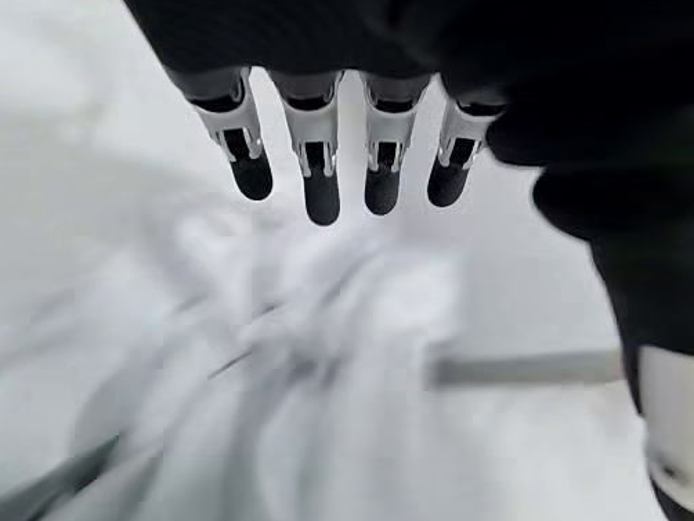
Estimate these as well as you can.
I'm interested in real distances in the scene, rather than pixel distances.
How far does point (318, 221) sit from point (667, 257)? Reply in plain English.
roughly 15.1 cm
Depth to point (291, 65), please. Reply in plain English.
Somewhere near 8.1 cm.
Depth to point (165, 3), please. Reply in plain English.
Roughly 7.0 cm from the viewpoint.
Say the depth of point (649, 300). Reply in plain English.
It's roughly 6.1 cm from the lens.
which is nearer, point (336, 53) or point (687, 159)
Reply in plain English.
Should be point (687, 159).
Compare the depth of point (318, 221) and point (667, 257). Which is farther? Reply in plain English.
Point (318, 221) lies farther out.
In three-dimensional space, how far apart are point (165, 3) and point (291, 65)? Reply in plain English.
~2.2 cm
